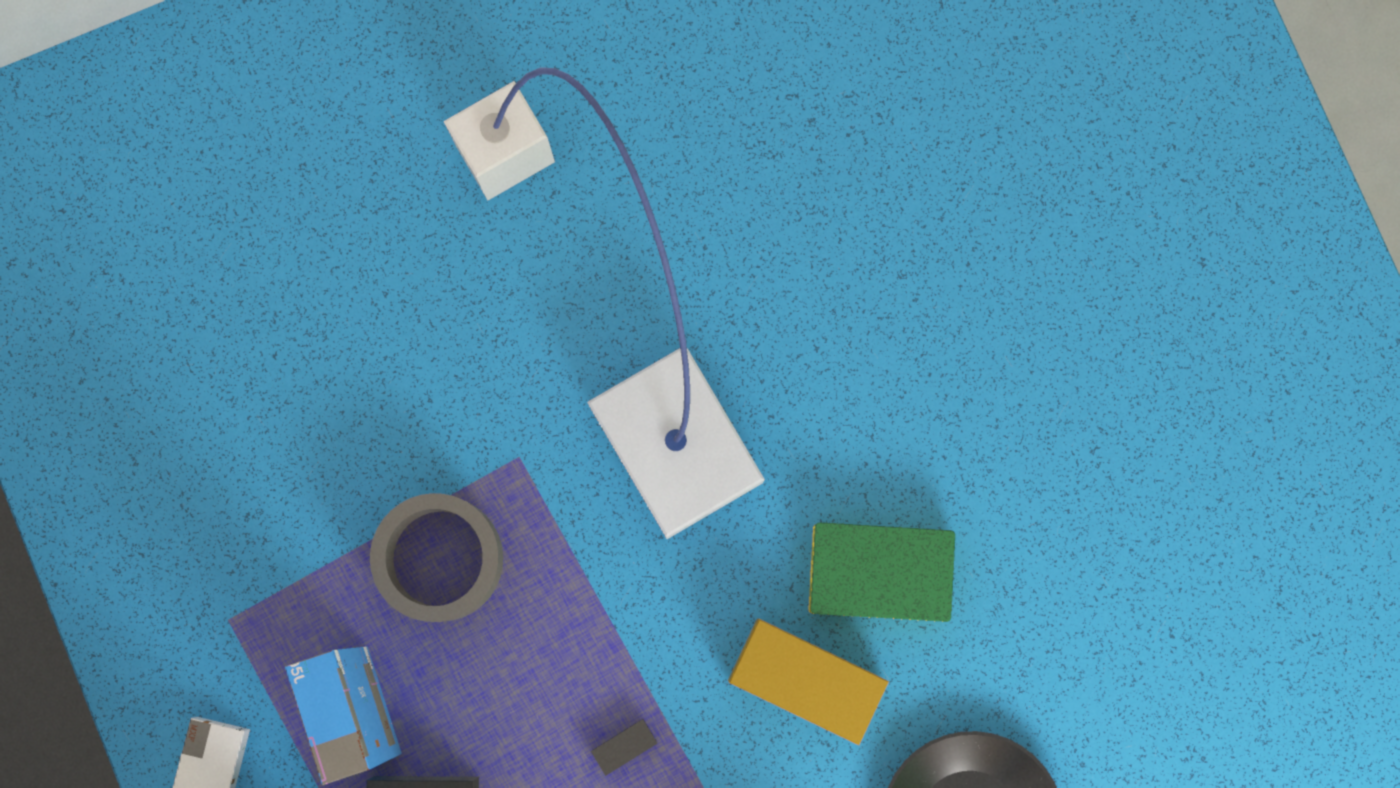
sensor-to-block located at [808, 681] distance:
6 ft
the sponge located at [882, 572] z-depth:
6 ft
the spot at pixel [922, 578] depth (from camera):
6 ft
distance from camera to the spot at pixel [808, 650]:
6 ft
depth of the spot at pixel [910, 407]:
6 ft
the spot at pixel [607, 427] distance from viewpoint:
6 ft
